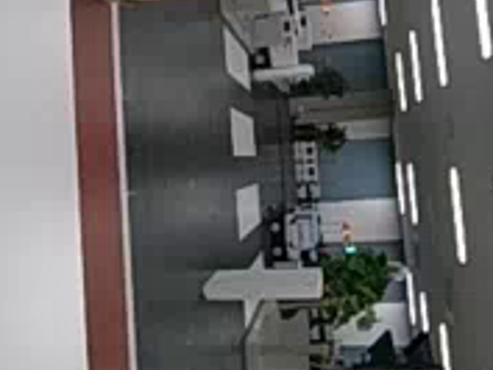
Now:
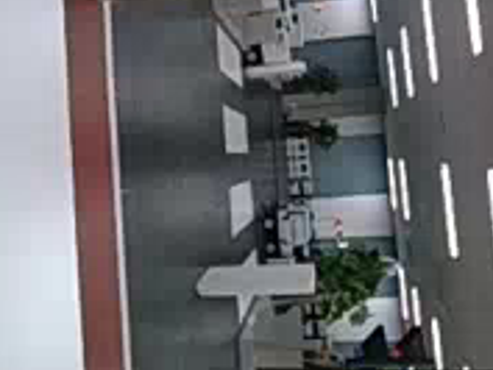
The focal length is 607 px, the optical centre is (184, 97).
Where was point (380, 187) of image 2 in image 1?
[388, 191]
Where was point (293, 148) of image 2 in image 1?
[301, 152]
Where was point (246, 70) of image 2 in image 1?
[254, 73]
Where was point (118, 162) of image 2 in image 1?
[125, 164]
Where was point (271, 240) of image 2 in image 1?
[278, 244]
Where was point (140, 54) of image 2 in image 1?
[148, 56]
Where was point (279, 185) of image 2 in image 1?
[287, 188]
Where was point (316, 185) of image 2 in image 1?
[323, 188]
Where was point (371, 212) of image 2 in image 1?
[379, 217]
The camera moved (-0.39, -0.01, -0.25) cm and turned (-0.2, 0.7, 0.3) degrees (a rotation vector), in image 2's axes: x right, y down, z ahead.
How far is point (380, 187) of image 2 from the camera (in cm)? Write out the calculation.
In image 1: (388, 191)
Lens distortion: small
With the camera's turn undone = (388, 191) rotated by (0.2, -0.7, -0.3) degrees = (380, 187)
Disparity in x = 380 - 380 = 0 px, too small to triangulate
Depth by eye ≈ 955.4 cm
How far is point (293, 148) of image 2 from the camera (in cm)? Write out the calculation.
In image 1: (301, 152)
Lens distortion: small
With the camera's turn undone = (301, 152) rotated by (0.2, -0.7, -0.3) degrees = (294, 149)
Disparity in x = 294 - 293 = 1 px, too small to triangulate
Depth by eye ≈ 991.0 cm
